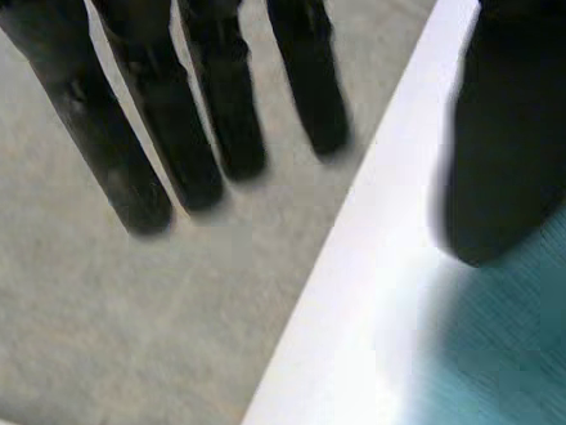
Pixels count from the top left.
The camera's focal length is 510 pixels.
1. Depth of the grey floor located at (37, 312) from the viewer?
It's 0.505 m away.
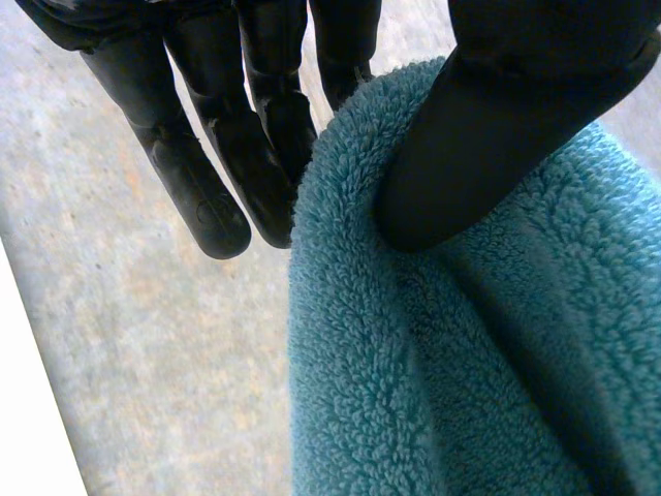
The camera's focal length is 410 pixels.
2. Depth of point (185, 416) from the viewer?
It's 0.658 m away.
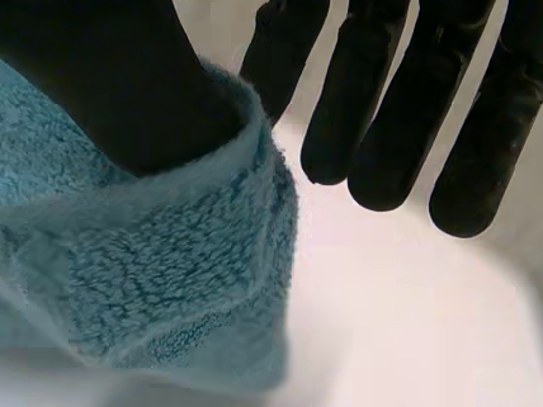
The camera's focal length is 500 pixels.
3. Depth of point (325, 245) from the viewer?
It's 0.509 m away.
